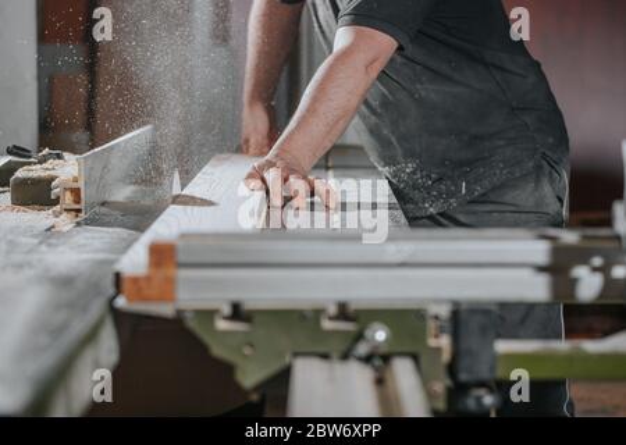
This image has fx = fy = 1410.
Between the wooden plank at 189,217 and the metal guide bar at 394,251, the one that comes first in depth is the metal guide bar.
The 3D distance between the wooden plank at 189,217 and the metal guide bar at 394,251 comes to 2.4 ft.
